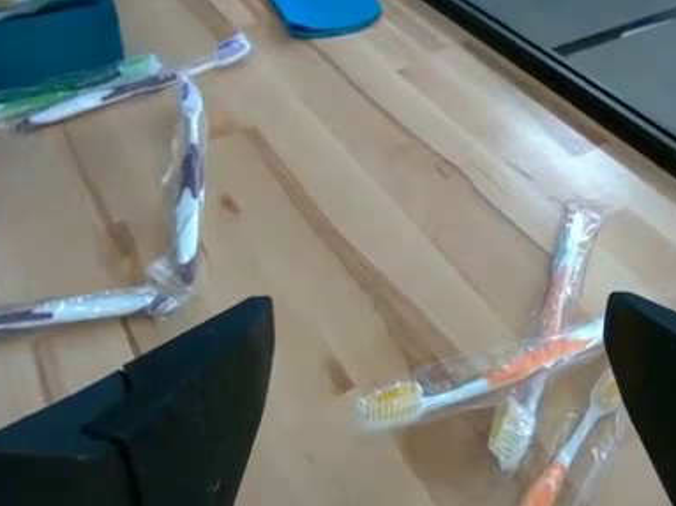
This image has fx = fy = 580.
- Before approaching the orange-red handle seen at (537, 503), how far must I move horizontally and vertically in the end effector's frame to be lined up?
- 4.9 cm to the right; 14.2 cm down
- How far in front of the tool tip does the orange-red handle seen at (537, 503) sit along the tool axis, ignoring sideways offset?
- 9.3 cm
